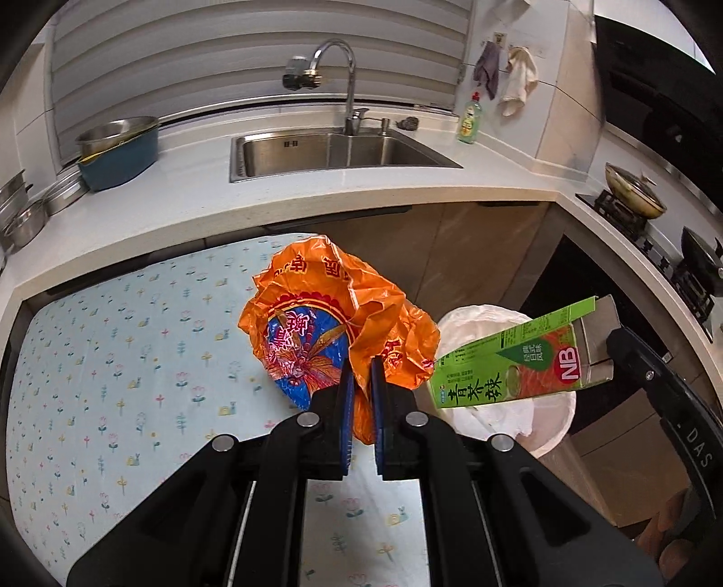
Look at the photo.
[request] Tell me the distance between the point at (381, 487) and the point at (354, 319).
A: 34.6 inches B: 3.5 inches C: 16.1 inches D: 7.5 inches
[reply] D
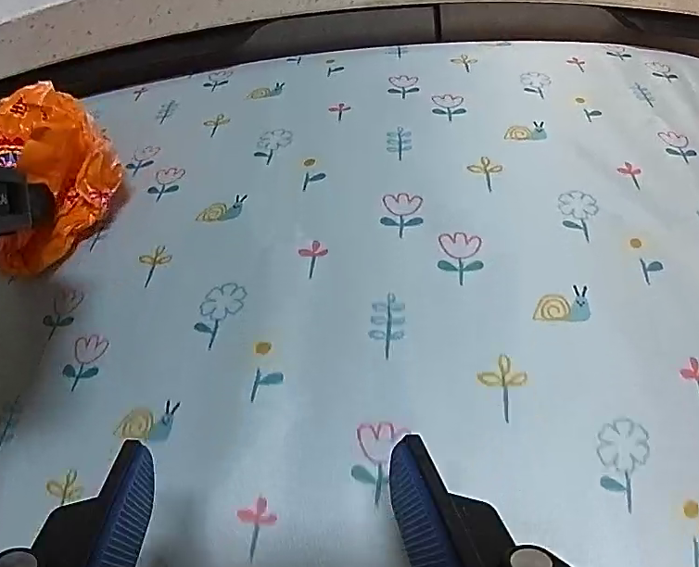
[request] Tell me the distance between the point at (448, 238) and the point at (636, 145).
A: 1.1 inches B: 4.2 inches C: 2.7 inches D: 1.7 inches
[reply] B
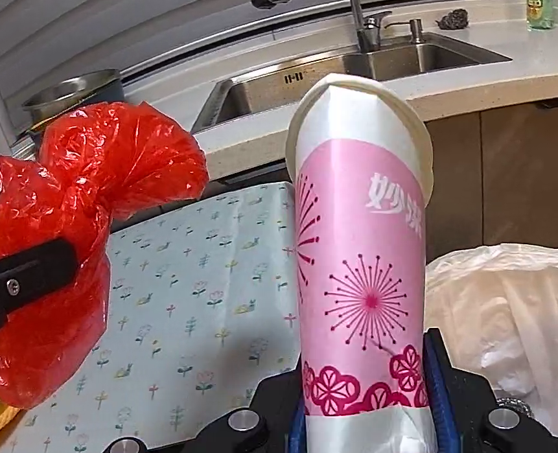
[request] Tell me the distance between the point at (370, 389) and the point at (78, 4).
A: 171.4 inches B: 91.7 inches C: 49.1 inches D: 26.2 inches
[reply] C
